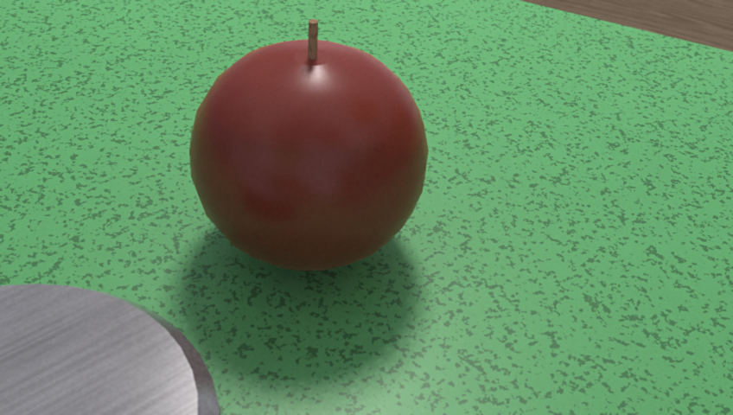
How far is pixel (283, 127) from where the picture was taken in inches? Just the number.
8.5
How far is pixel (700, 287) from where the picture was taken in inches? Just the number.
10.2
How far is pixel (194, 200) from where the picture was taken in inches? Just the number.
11.0
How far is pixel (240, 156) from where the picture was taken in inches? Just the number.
8.6
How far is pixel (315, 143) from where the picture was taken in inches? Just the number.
8.5
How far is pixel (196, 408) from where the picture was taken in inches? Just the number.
6.6
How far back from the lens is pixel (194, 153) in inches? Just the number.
9.2
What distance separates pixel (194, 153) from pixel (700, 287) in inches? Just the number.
6.0
